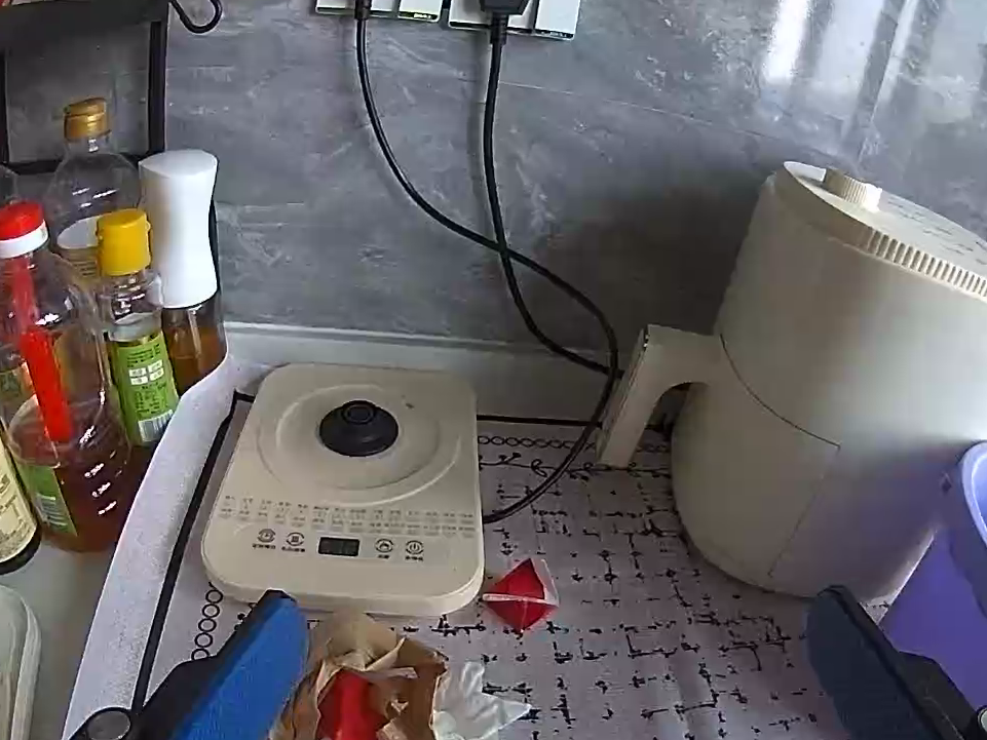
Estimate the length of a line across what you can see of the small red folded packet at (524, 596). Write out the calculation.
Actual size: about 3.8 cm
Edges: (505, 572), (544, 621)
Size in the image = sqrt((544 - 505)^2 + (621 - 572)^2) = 63 px
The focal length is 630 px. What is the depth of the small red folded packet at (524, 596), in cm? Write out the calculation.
Depth = focal length * actual size / size in the image = 630 * 3.8 / 63 = 38.0 cm
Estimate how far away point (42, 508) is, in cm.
29.3
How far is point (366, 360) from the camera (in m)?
0.50
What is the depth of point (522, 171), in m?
0.43
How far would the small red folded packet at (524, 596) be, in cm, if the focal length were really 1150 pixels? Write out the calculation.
Depth = focal length * actual size / size in the image = 1150 * 3.8 / 63 = 69.4 cm
